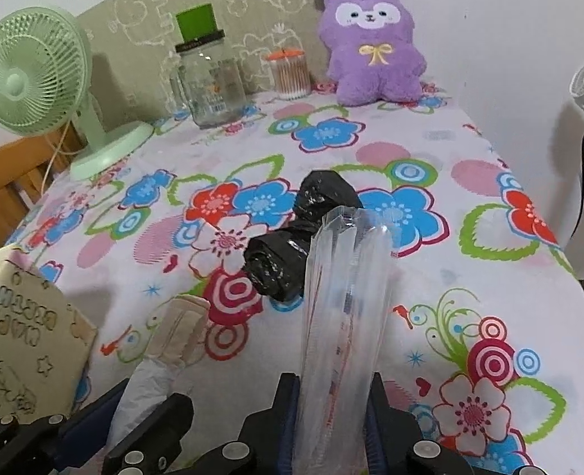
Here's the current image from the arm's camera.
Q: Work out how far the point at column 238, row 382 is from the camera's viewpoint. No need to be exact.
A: 18 cm.
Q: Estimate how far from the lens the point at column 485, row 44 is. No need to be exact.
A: 48 cm.
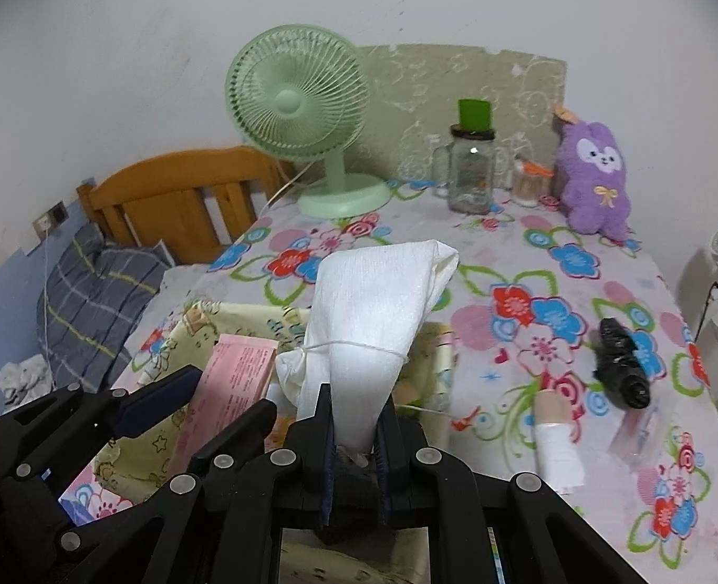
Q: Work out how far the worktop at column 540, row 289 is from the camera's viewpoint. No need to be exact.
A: 35 cm.
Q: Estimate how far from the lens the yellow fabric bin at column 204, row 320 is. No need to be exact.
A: 24 cm.
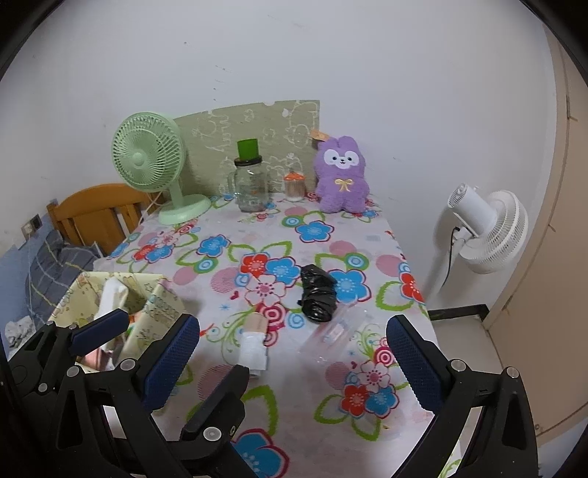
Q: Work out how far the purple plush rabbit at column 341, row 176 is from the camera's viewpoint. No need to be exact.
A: 53 cm.
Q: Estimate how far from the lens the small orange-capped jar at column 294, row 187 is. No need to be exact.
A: 60 cm.
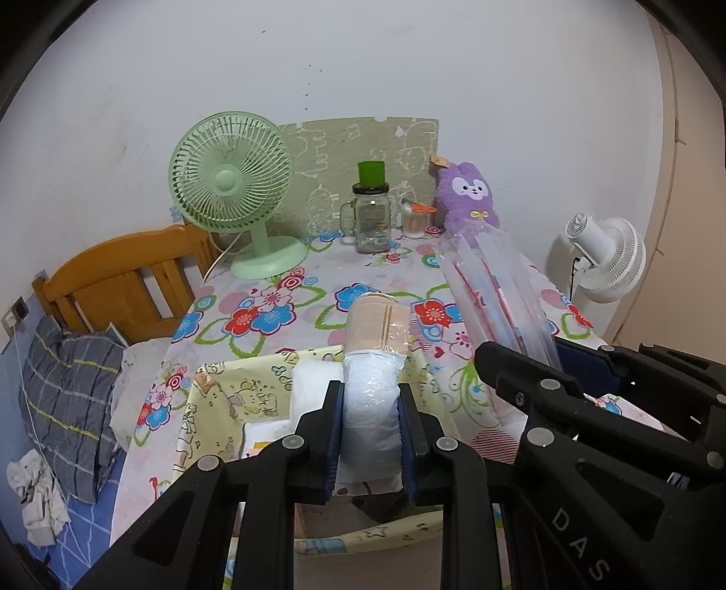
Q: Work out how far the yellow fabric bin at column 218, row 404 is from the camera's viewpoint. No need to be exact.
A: 22 cm.
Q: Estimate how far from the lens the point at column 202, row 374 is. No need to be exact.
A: 21 cm.
